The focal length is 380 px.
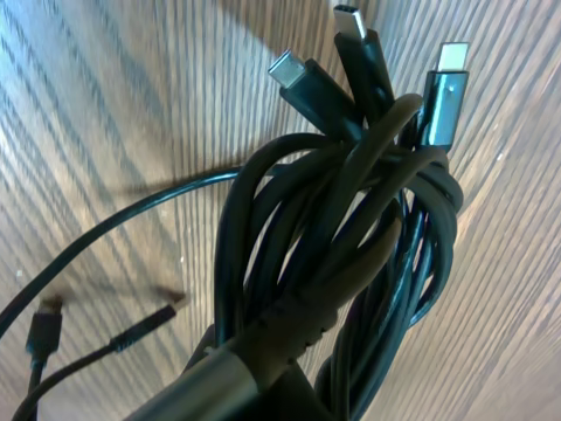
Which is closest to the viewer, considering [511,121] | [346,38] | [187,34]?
[346,38]

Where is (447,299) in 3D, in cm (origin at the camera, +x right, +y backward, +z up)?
(11.3, -26.7, -6.1)

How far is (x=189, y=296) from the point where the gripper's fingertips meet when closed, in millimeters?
131

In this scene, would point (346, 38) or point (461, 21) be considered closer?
point (346, 38)

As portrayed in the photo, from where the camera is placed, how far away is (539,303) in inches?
11.53

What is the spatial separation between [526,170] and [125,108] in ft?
0.644

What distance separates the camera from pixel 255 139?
162mm

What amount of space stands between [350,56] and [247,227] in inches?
2.26

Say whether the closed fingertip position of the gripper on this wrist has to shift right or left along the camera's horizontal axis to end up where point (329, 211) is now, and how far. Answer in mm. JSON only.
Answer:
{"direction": "right", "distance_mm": 20}

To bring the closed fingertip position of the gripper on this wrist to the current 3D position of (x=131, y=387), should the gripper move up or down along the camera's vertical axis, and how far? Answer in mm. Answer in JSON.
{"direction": "down", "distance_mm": 96}

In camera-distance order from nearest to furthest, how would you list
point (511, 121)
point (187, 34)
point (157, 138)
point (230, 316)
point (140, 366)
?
point (230, 316) → point (187, 34) → point (157, 138) → point (511, 121) → point (140, 366)

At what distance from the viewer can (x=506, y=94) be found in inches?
6.78

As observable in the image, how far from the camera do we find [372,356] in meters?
0.124

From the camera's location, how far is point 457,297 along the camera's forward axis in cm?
26.9

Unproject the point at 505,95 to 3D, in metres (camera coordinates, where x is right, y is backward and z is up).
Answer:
(0.098, -0.173, 0.050)

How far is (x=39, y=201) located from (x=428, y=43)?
175mm

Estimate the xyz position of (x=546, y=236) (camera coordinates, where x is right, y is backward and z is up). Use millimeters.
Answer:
(161, -243, -16)

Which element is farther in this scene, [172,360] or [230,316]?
[172,360]

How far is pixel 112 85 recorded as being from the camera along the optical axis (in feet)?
0.447

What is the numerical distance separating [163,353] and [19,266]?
110 mm

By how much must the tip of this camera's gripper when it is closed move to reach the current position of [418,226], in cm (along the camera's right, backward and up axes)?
(5.0, -2.4, 2.9)

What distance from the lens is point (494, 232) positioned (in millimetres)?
231

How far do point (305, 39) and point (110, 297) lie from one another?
0.166 m

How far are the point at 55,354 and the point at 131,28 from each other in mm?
207

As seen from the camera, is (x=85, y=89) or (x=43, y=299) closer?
(x=85, y=89)

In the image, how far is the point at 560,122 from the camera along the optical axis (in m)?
0.188

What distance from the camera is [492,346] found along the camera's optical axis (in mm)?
324
